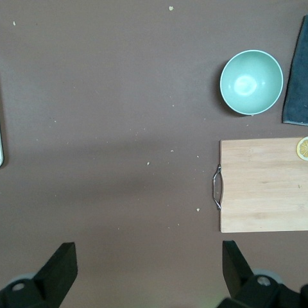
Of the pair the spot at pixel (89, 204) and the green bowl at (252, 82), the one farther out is the spot at pixel (89, 204).
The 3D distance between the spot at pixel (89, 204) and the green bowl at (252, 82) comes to 49cm.
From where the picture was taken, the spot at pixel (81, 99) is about 60cm away.
